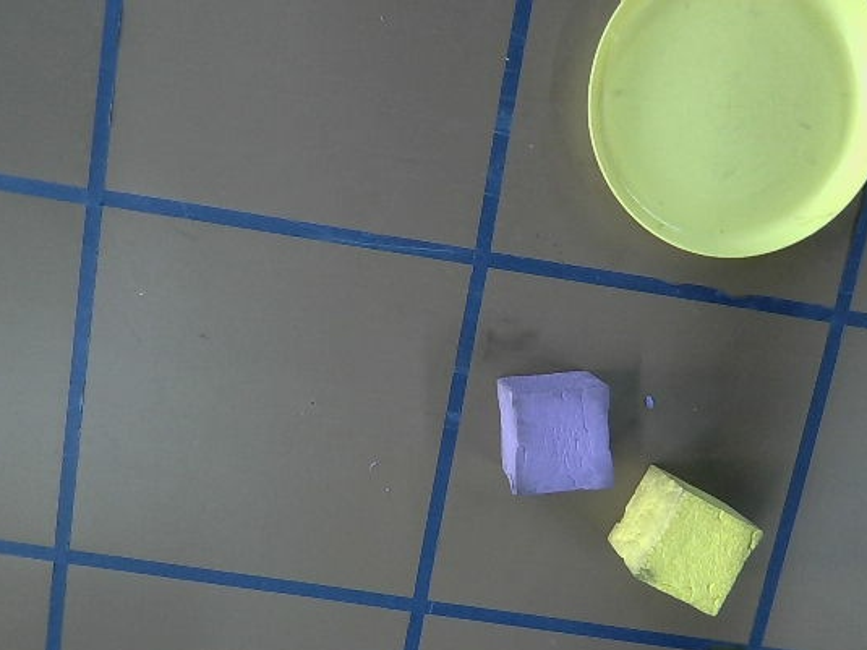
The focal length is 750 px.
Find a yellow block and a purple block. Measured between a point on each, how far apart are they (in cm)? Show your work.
Yellow block: at (686, 543), depth ≈ 44.6 cm
Purple block: at (553, 414), depth ≈ 43.5 cm
Gap across the image ≈ 11.2 cm
Depth gap = 44.6 - 43.5 = 1.1 cm
Straight-line distance = √(gap across the image² + depth gap²) = √(11.2² + 1.1²) = 11.3 cm
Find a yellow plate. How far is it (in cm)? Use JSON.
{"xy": [739, 112], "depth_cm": 46.0}
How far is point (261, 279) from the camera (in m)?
0.477
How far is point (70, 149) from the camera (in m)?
0.461
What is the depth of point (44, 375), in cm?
48.5
